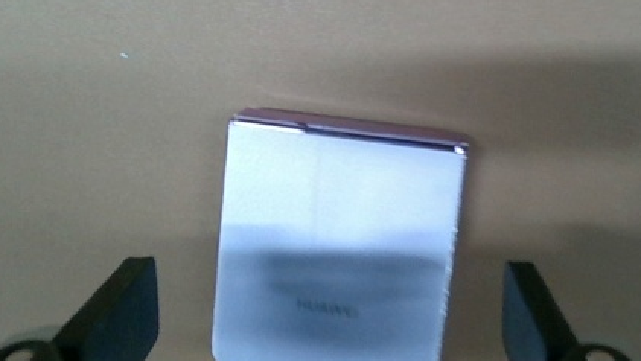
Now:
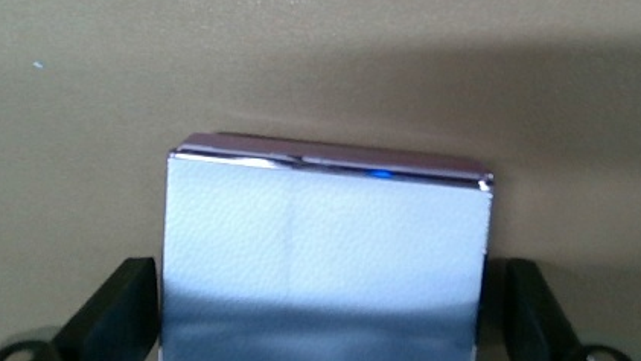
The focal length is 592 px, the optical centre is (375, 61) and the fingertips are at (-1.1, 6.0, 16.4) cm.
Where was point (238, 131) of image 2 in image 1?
[278, 108]
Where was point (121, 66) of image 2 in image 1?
[188, 57]
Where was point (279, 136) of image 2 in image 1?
[309, 112]
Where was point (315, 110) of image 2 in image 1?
[337, 93]
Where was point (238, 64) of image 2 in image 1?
[278, 57]
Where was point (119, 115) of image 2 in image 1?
[186, 94]
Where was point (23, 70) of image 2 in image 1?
[112, 59]
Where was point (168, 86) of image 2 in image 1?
[224, 73]
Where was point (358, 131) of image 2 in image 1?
[370, 110]
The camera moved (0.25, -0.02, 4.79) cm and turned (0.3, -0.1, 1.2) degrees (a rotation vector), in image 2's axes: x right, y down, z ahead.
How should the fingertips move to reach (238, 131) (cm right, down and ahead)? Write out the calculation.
In image 1: (278, 108)
Lens distortion: small
Without the rotation = (278, 108) rotated by (-0.3, 0.1, -1.2) degrees = (280, 113)
Shift in x = 280 - 238 = 42 px
Pixels from centre = 280 - 375 = -95 px
Depth = (focal length · move right - pixels from centre · move ahead) / shift = (592 · 0.25 - (-95) · 4.79) / 42 = (148 - (-455.05)) / 42 = 603.05 / 42 = 14.4 cm
Right of the camera = (x - centre x) · depth / focal length = (238 - 375) · 14.4 / 592 = -3.3 cm
Down from the camera = (y - centre y) · depth / focal length = (131 - 61) · 14.4 / 592 = 1.7 cm
Offset = (right, down, depth) - fingertips = (-3.3, 1.7, 14.4) - (-1.1, 6.0, 16.4) = (-2.2, -4.3, -2.0) cm
Would the fingertips close on that exact spot? no
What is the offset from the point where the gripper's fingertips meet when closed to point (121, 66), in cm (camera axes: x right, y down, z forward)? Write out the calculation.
In image 1: (188, 57)
Lens distortion: small
Without the rotation = (188, 57) rotated by (-0.3, 0.1, -1.2) degrees = (189, 64)
Shift in x = 189 - 121 = 68 px
Pixels from centre = 189 - 375 = -186 px
Depth = (focal length · move right - pixels from centre · move ahead) / shift = (592 · 0.25 - (-186) · 4.79) / 68 = (148 - (-890.94)) / 68 = 1038.94 / 68 = 15.3 cm
Right of the camera = (x - centre x) · depth / focal length = (121 - 375) · 15.3 / 592 = -6.6 cm
Down from the camera = (y - centre y) · depth / focal length = (66 - 61) · 15.3 / 592 = 0.1 cm
Offset = (right, down, depth) - fingertips = (-6.6, 0.1, 15.3) - (-1.1, 6.0, 16.4) = (-5.5, -5.9, -1.1) cm
Would the fingertips close on that exact spot? no
